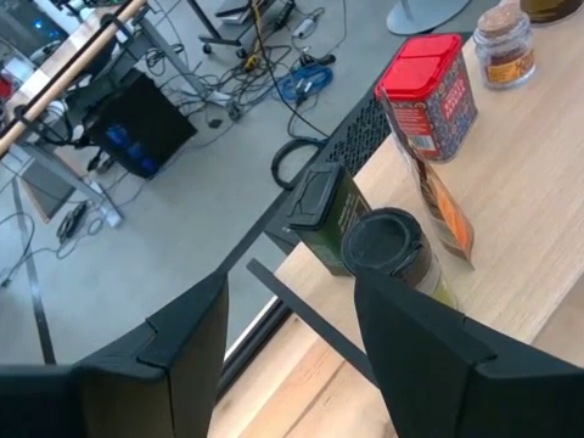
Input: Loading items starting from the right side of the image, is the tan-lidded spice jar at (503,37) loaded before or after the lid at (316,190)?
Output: Before.
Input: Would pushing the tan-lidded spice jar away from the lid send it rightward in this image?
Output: Yes.
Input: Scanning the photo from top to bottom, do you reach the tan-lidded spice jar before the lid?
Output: Yes.
